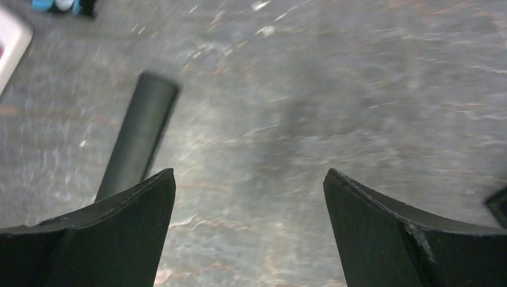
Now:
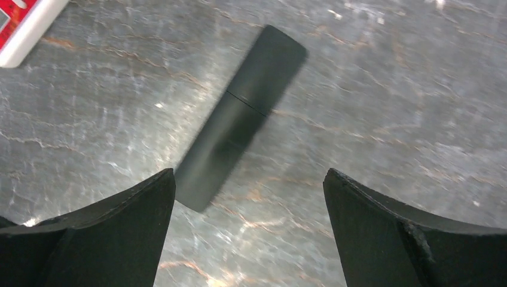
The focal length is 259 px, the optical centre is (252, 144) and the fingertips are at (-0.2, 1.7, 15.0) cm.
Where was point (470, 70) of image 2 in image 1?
[306, 75]
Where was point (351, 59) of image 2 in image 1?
[213, 84]
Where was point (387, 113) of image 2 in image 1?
[251, 120]
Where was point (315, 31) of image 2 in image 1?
[183, 69]
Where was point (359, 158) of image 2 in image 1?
[238, 159]
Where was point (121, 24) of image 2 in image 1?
[47, 90]
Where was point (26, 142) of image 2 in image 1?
out of view
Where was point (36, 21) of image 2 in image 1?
out of view
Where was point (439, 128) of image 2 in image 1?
[295, 124]
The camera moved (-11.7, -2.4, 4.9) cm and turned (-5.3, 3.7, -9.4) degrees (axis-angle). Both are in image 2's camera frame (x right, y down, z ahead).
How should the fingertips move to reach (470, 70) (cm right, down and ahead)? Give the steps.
In image 1: (306, 75)
Lens distortion: small
With the camera's turn undone = (306, 75) rotated by (5.3, -3.7, 9.4) degrees = (303, 58)
Shift in x = 303 − 470 = -167 px
Pixels from centre = 303 − 252 = 51 px
Depth = (focal length × move right − pixels from centre × move ahead) / shift = (259 × (-11.7) − 51 × 4.9) / (-167) = (-3030.3 − 249.9) / (-167) = -3280.2 / (-167) = 19.6 cm
Right of the camera ≈ 16.7 cm
Down from the camera ≈ -5.7 cm
From the fingertips = (right, down, depth) − fingertips = (16.7, -5.7, 19.6) − (-0.2, 1.7, 15.0) = (16.9, -7.4, 4.6) cm
Between the fingers? no
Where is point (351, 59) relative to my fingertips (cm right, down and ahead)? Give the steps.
In image 1: (213, 84)
Lens distortion: small
With the camera's turn undone = (213, 84) rotated by (5.3, -3.7, 9.4) degrees = (207, 50)
Shift in x = 207 − 351 = -144 px
Pixels from centre = 207 − 252 = -45 px
Depth = (focal length × move right − pixels from centre × move ahead) / shift = (259 × (-11.7) − (-45) × 4.9) / (-144) = (-3030.3 − (-220.5)) / (-144) = -2809.8 / (-144) = 19.5 cm
Right of the camera = (x − centre x) × depth / focal length = (351 − 252) × 19.5 / 259 = 7.5 cm
Down from the camera = (y − centre y) × depth / focal length = (59 − 144) × 19.5 / 259 = -6.4 cm
From the fingertips = (right, down, depth) − fingertips = (7.5, -6.4, 19.5) − (-0.2, 1.7, 15.0) = (7.7, -8.1, 4.5) cm
Between the fingers? no
